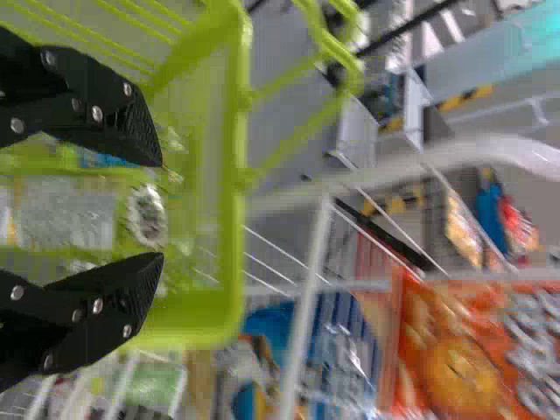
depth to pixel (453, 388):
33.5 cm
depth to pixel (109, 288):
11.4 cm
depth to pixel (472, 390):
32.6 cm
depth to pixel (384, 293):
41.1 cm
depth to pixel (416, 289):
39.7 cm
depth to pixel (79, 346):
10.0 cm
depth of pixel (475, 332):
34.7 cm
